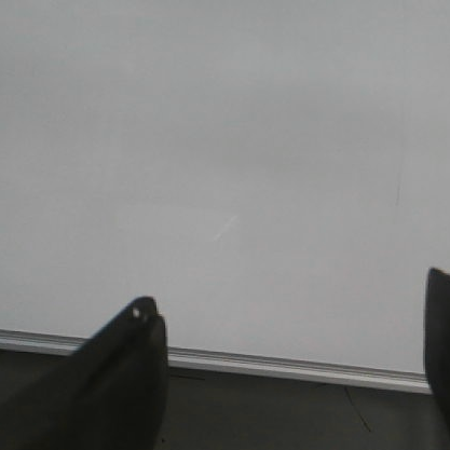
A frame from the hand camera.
the whiteboard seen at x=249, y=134 L/R of the fingertips - left
TCP to the whiteboard along tool axis - 23.2 centimetres
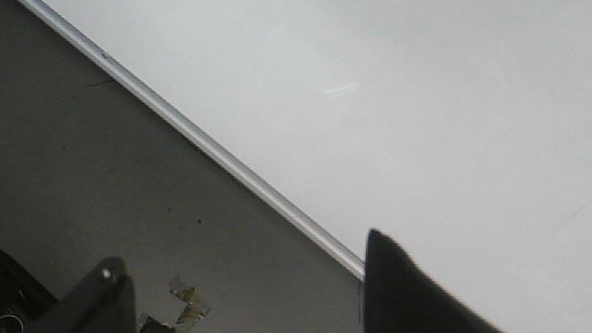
the whiteboard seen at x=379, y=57 L/R of the fingertips - right
TCP to the whiteboard along tool axis - 25.5 centimetres
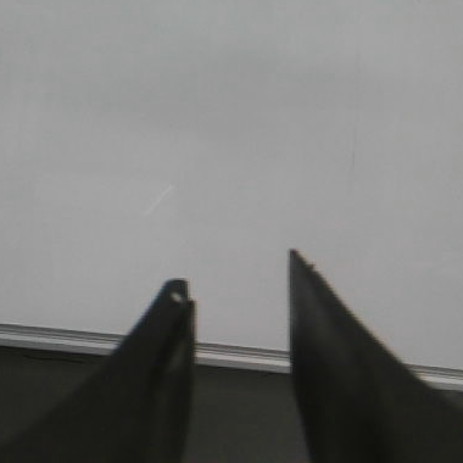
the whiteboard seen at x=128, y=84 L/R of the fingertips - left
TCP to the whiteboard along tool axis - 23.3 centimetres
